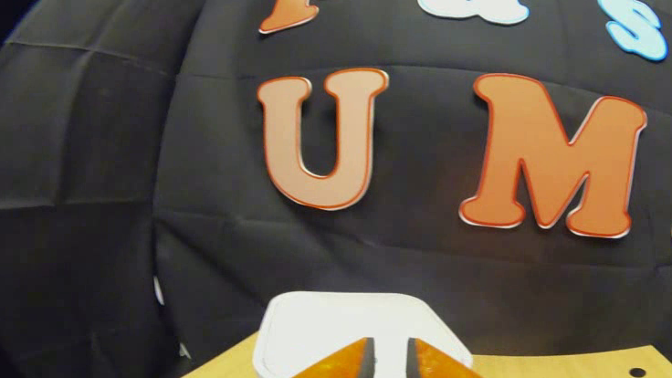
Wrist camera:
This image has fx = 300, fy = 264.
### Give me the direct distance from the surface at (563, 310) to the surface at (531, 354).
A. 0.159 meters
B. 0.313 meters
A

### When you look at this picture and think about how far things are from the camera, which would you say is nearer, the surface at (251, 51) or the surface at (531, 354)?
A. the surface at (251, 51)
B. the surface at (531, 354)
B

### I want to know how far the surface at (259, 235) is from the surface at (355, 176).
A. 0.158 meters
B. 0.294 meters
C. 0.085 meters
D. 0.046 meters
B

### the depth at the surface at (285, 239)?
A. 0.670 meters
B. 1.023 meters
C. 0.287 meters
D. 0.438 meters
A

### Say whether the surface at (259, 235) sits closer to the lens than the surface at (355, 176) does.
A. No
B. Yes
A

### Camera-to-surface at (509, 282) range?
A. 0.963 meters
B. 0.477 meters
B

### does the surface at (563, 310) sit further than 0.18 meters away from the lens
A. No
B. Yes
B

